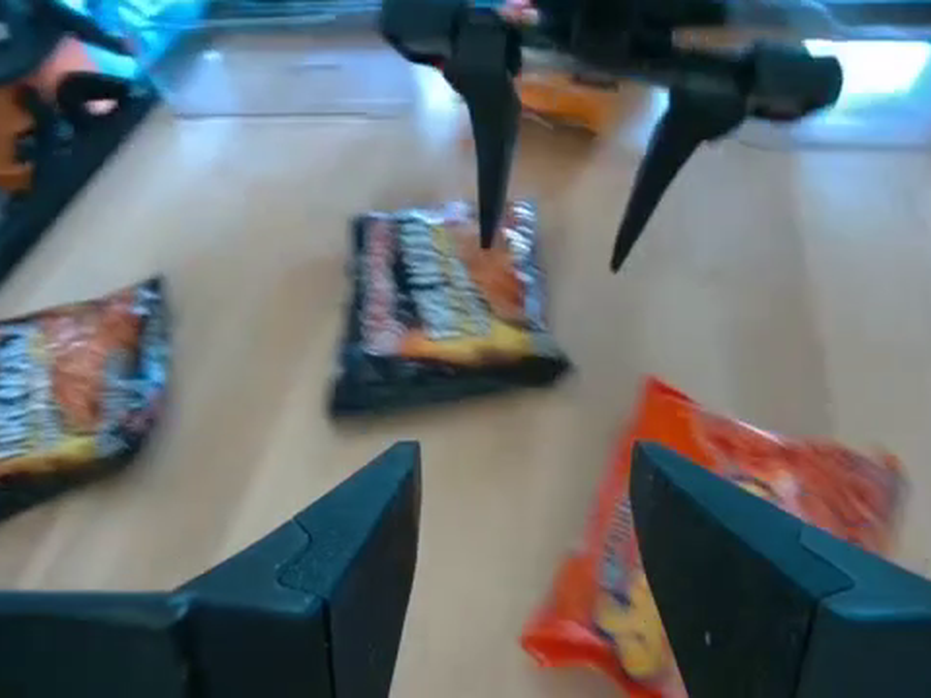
how far do I still have to push forward to be even with the red ramen packet at pixel [596, 627]
Give it in centimetres. Number only.
8.6
How do I reposition the tool tip sideways and up or down so it's aimed at the red ramen packet at pixel [596, 627], in centimetres? Number only. Use signs: + is right and up.
(3.8, -11.7)
